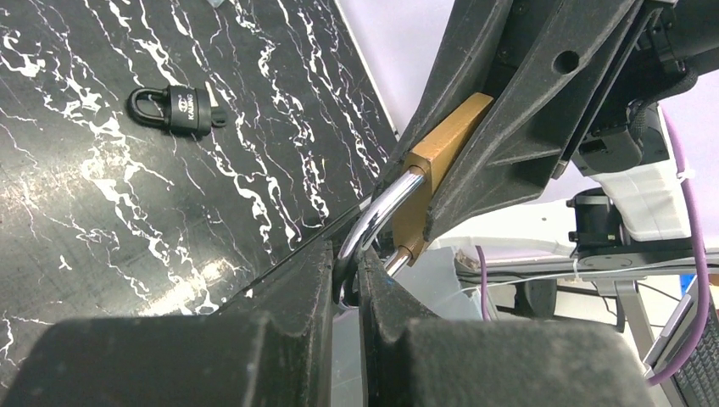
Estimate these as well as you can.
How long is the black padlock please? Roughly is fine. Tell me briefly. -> It's 117 mm long.
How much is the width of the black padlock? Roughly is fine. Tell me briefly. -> Best guess: 56 mm.
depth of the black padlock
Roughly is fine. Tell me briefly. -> Roughly 440 mm.
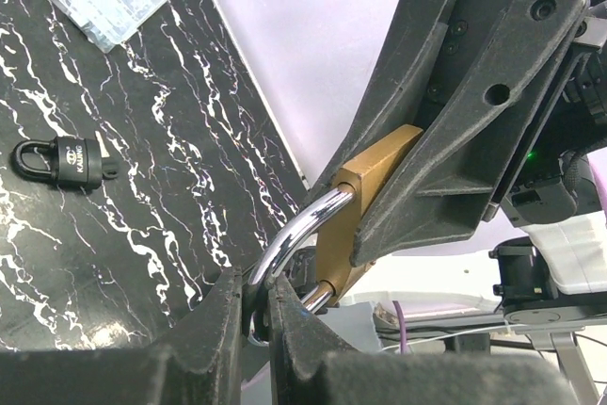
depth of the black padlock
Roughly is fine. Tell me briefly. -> Roughly 453 mm.
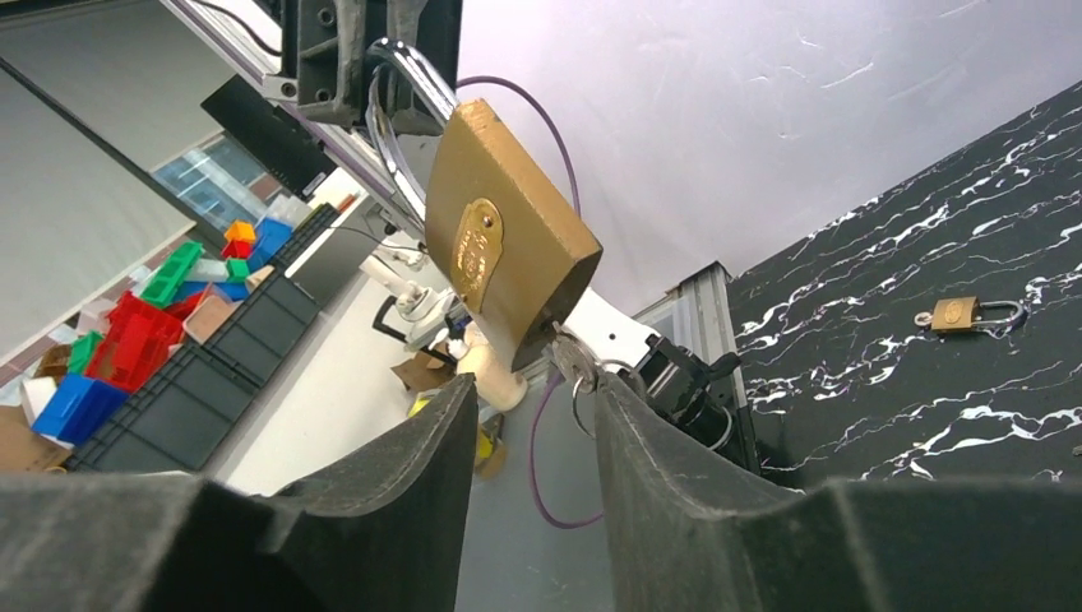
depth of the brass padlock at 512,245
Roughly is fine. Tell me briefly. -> Roughly 134 mm.
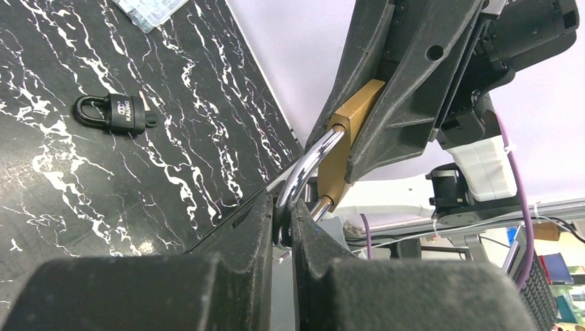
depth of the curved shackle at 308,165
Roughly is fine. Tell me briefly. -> Roughly 139 mm.
